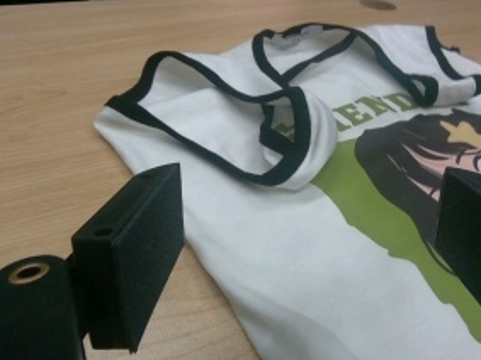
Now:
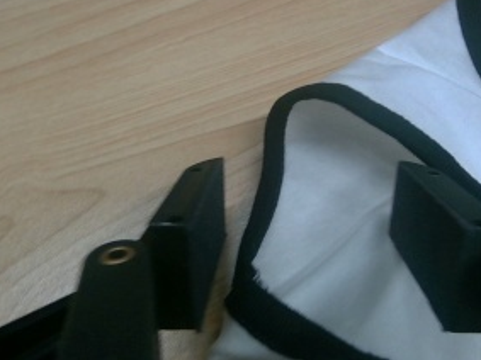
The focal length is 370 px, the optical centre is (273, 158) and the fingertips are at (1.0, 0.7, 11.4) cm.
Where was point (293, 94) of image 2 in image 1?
[159, 54]
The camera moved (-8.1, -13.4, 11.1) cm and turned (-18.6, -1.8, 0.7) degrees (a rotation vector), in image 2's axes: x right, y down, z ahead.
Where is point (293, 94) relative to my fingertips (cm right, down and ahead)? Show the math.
Match in image 1: (159, 54)
Lens distortion: small
Without the rotation = (159, 54) rotated by (18.6, 1.8, -0.7) degrees = (152, -91)
Shift in y = -91 - 94 = -185 px
Pixels from centre = -91 - 158 = -249 px
Depth = (focal length * move down - pixels from centre * move ahead) / shift = (370 * (-13.4) - (-249) * 11.1) / (-185) = (-4958 - (-2763.9)) / (-185) = -2194.1 / (-185) = 11.9 cm
Right of the camera = (x - centre x) * depth / focal length = (293 - 273) * 11.9 / 370 = 0.6 cm
Down from the camera = (y - centre y) * depth / focal length = (94 - 158) * 11.9 / 370 = -2.1 cm
Offset = (right, down, depth) - fingertips = (0.6, -2.1, 11.9) - (1.0, 0.7, 11.4) = (-0.4, -2.8, 0.5) cm
Between the fingers? no
